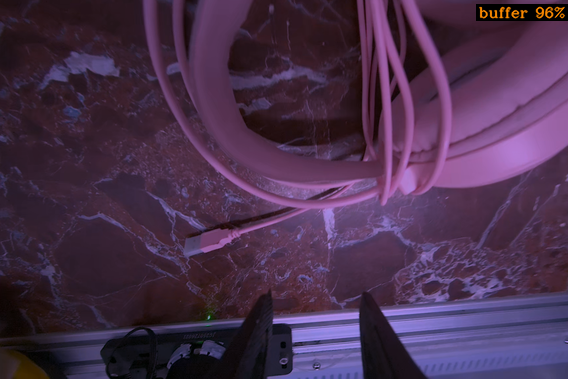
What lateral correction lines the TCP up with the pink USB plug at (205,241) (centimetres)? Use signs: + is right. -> -9.2
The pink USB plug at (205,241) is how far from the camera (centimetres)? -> 19.6
